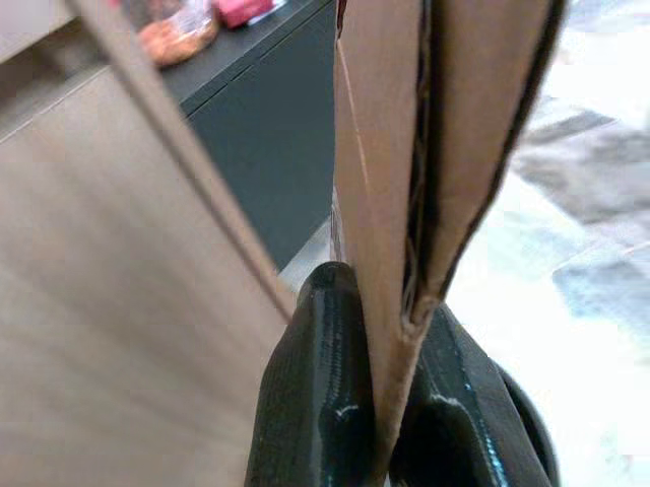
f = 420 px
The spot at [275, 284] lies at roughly 15 in from the camera.
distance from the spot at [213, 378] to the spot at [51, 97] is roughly 11 in
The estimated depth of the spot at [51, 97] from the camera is 7 in.
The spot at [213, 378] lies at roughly 15 in from the camera.
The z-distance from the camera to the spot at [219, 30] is 21 in.
